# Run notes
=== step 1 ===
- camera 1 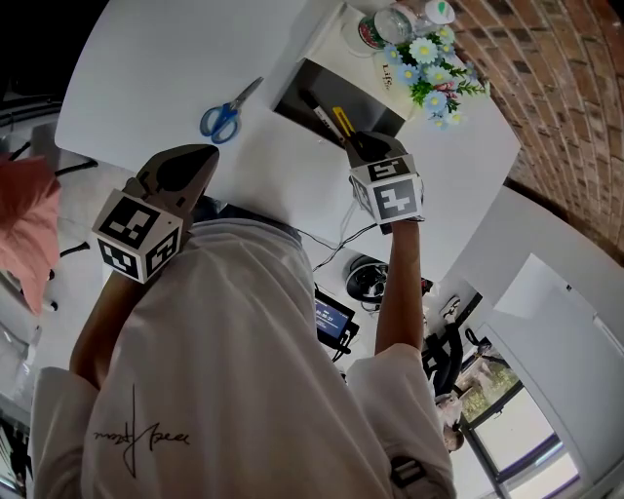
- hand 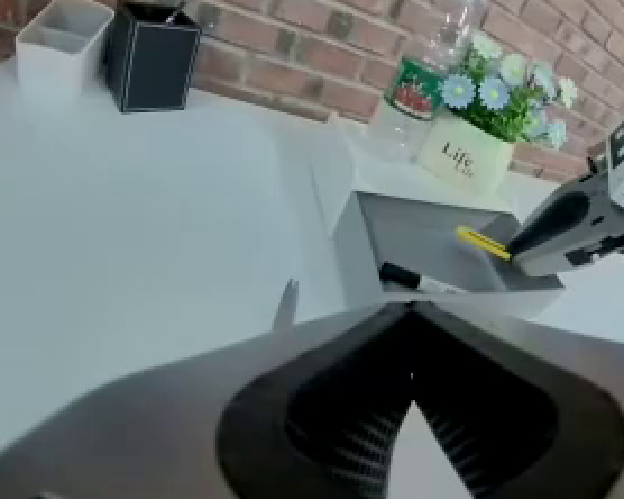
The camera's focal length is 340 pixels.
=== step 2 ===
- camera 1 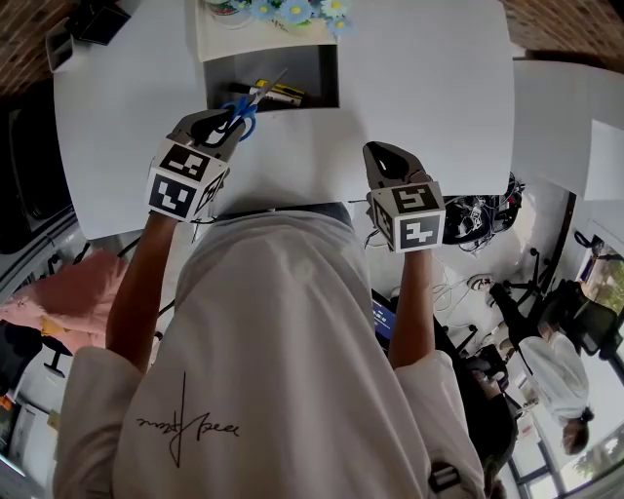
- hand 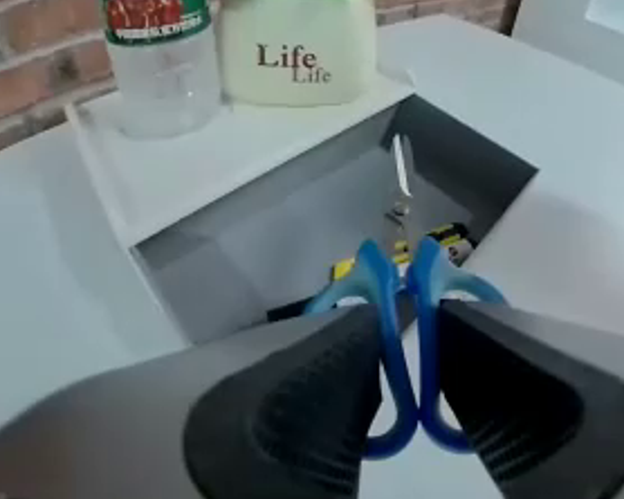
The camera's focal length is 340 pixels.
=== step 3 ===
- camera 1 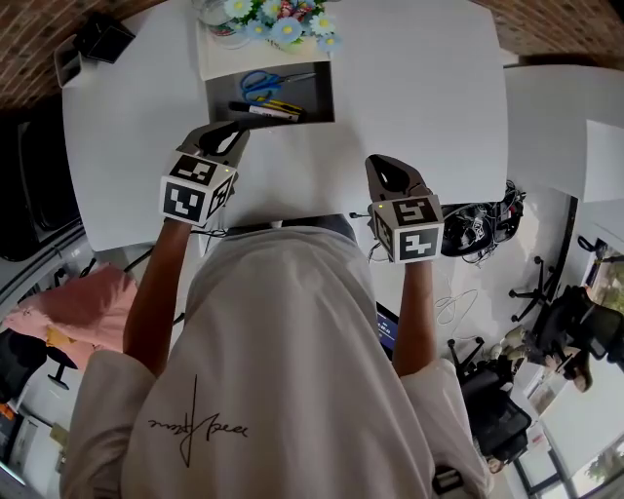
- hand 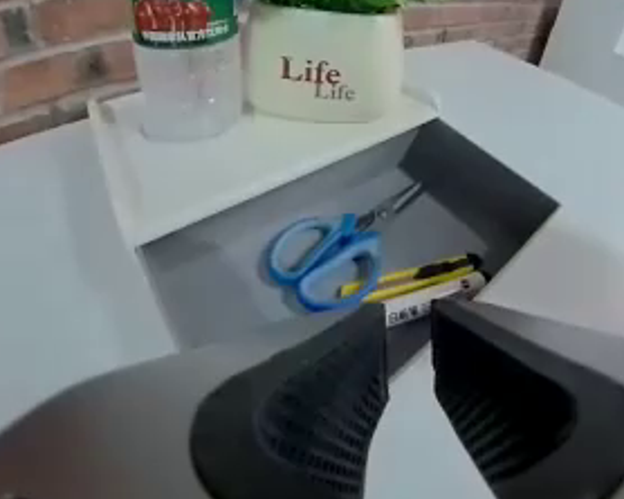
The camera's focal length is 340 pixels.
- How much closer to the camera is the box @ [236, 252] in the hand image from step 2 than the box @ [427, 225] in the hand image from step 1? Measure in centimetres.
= 17.1
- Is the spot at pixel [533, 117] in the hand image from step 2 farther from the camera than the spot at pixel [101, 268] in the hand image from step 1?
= yes
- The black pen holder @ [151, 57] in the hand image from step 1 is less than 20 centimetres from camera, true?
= no
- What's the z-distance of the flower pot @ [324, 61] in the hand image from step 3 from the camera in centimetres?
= 19.1
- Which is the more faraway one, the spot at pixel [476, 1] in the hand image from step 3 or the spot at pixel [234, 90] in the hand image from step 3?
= spot at pixel [476, 1] in the hand image from step 3
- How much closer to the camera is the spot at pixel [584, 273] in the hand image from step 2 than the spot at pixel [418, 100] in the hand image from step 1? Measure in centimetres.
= 9.7
